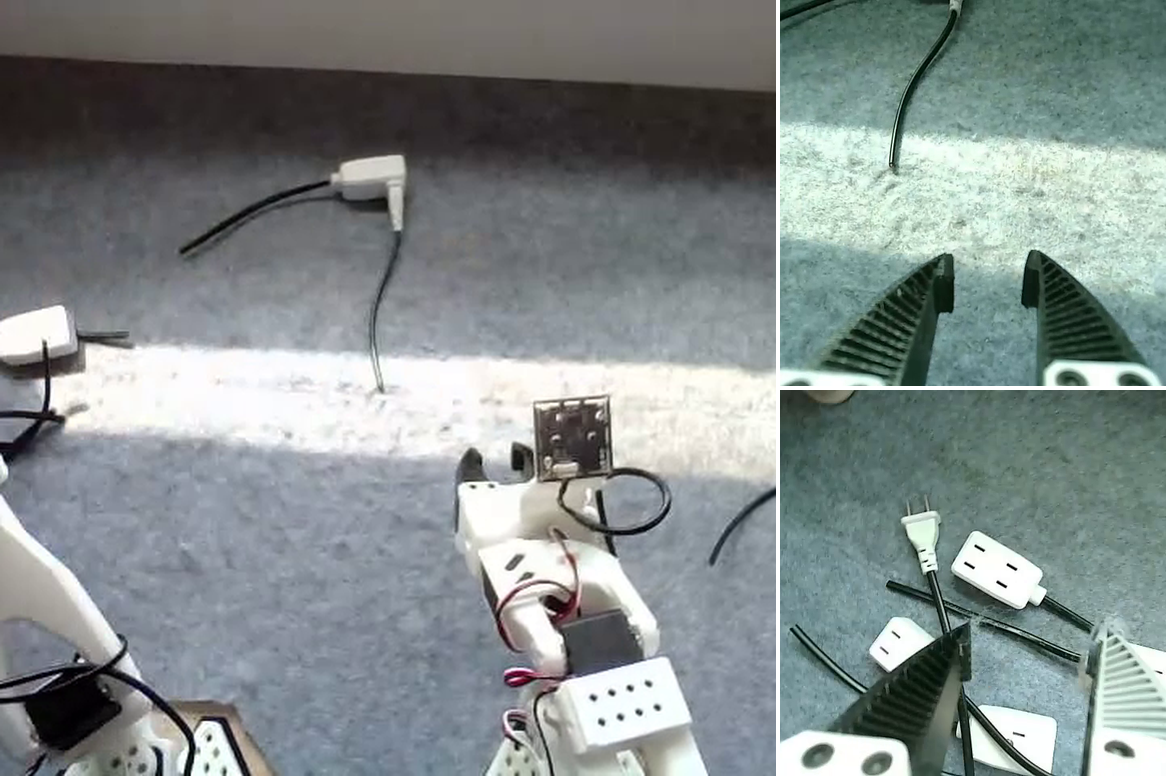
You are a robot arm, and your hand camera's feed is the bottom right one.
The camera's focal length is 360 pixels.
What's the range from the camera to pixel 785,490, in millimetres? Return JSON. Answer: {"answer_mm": 260}
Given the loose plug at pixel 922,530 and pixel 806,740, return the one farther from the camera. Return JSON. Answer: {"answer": "loose plug at pixel 922,530"}
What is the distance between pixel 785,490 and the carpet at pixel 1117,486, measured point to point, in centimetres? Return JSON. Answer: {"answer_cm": 22.4}
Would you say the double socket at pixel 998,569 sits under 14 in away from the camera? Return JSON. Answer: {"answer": true}
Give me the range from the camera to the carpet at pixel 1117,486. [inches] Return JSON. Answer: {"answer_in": 8.9}
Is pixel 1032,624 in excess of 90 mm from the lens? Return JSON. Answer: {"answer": true}
